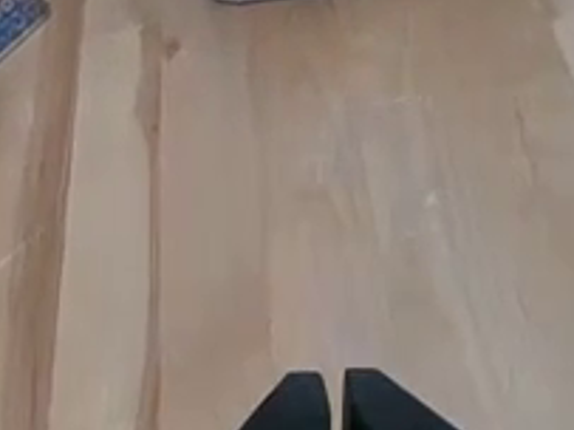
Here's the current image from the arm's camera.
Input: How far is the spot at pixel (123,304) away from the spot at pixel (510,131) in inches? Round it. Just the number.
Output: 7
Input: What's the distance to the spot at pixel (182,63) from the camera position in inches? Round it. Just the number.
Output: 19
Input: Estimate the distance between the camera and the spot at pixel (57,352). In inches, please. Round it. Just the number.
Output: 15
Input: How far does the spot at pixel (303,97) lie from the point of view of this shot in inches? Round it. Just the number.
Output: 17
Input: I'm wondering how far the spot at pixel (213,224) is from the spot at pixel (57,352). In inches, please. Round it. Just the number.
Output: 3
Input: What distance is the spot at pixel (123,304) from the camera at in inches? Round it. Just the number.
Output: 15
